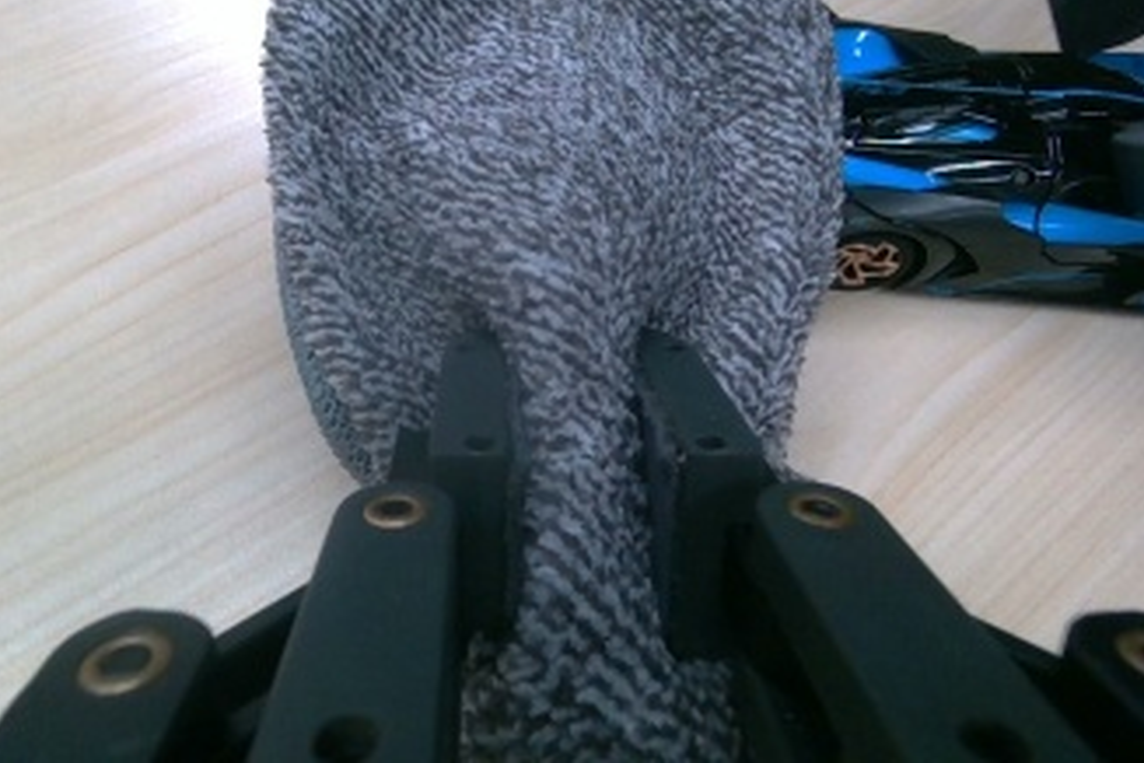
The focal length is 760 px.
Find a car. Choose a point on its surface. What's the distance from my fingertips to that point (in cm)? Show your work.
Where the fingertips would meet: at (554, 393), depth ≈ 11.4 cm
Car: at (991, 208), depth ≈ 15.9 cm
Forward = object depth − fingertip depth = 15.9 − 11.4 = 4.5 cm
Right of the fingertips ≈ 9.6 cm
Down from the fingertips ≈ -3.6 cm
Straight-line distance = √(forward² + right² + down²) = √(4.5² + 9.6² + (-3.6)²) = 11.2 cm
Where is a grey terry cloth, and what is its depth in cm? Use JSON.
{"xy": [554, 113], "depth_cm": 10.1}
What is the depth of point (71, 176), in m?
0.193
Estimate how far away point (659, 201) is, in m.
0.099
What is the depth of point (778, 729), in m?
0.064
